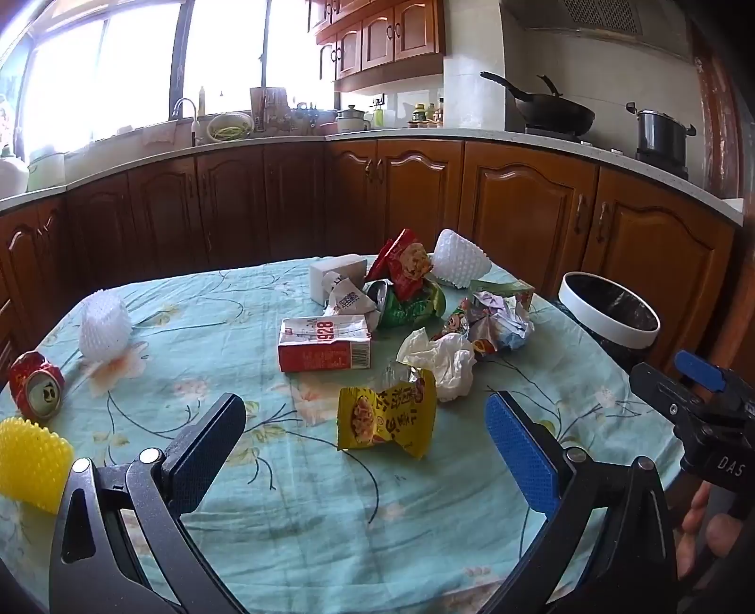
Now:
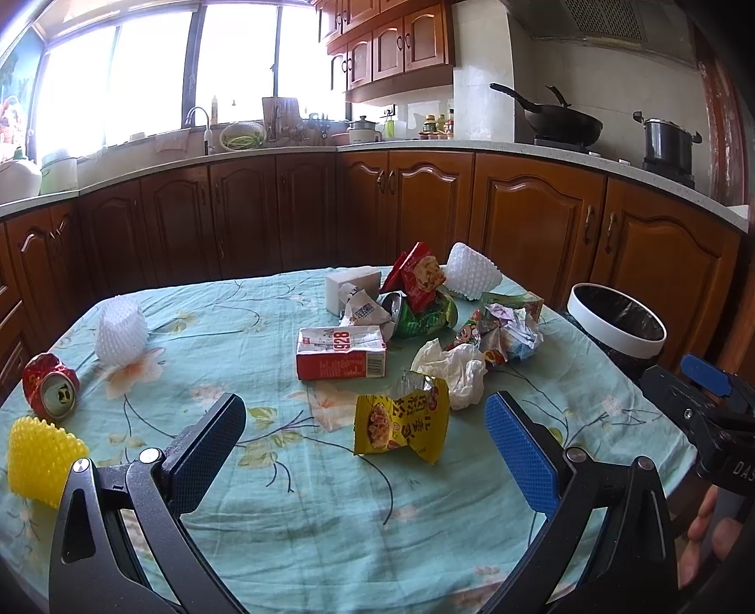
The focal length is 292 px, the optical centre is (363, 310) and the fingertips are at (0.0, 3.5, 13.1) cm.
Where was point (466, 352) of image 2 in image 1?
[454, 341]
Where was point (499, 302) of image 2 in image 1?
[488, 290]
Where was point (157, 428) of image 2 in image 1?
[140, 424]
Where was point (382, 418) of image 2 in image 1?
[365, 412]
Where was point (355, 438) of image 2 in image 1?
[339, 432]
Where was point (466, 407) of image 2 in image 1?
[455, 399]
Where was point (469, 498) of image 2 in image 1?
[457, 495]
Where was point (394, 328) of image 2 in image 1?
[380, 317]
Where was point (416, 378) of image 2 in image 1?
[401, 369]
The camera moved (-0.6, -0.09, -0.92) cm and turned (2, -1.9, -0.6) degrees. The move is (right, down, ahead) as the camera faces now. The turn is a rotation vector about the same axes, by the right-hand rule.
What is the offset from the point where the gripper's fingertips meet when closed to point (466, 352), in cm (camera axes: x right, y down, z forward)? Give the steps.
In image 1: (454, 341)
Lens distortion: small
With the camera's turn undone = (454, 341) rotated by (-2, 1.9, 0.6) degrees = (465, 353)
Parallax in x = 465 - 466 = -1 px, too small to triangulate
Depth ~ 23.1 cm
Right of the camera ~ 8.6 cm
Down from the camera ~ 3.5 cm
From the fingertips = (right, down, depth) - fingertips = (8.6, 3.5, 23.1) - (0.0, 3.5, 13.1) = (8.6, 0.0, 10.0) cm
Would closing now pinch that exact spot? no
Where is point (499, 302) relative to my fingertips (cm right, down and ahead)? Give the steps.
In image 1: (488, 290)
Lens distortion: small
With the camera's turn undone = (488, 290) rotated by (-2, 1.9, 0.6) degrees = (500, 301)
Parallax in x = 500 - 499 = 1 px, too small to triangulate
Depth ~ 31.4 cm
Right of the camera ~ 15.9 cm
Down from the camera ~ -0.9 cm
From the fingertips = (right, down, depth) - fingertips = (15.9, -0.9, 31.4) - (0.0, 3.5, 13.1) = (15.9, -4.4, 18.3) cm
Would closing now pinch that exact spot? no
